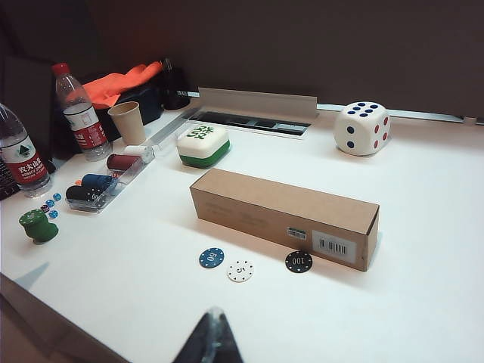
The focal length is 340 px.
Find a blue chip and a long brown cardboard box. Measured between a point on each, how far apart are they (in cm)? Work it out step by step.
Blue chip: pixel (212, 258), depth ≈ 52.1 cm
Long brown cardboard box: pixel (285, 216), depth ≈ 48.5 cm
Offset across the image ≈ 12.5 cm
Depth offset = 52.1 - 48.5 = 3.6 cm
Distance = √(offset across the image² + depth offset²) = √(12.5² + 3.6²) = 13.0 cm
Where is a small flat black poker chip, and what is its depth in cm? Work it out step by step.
Position in the image: (299, 262)
Edge pixels: (285, 261), (312, 261)
Size in the image = 312 - 285 = 27 px
Real size ≈ 3.8 cm
Distance from the camera = focal length · real size / size in the image = 340 · 3.8 / 27 = 47.9 cm
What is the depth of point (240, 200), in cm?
52.1
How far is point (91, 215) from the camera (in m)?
0.660
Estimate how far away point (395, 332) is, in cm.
39.0
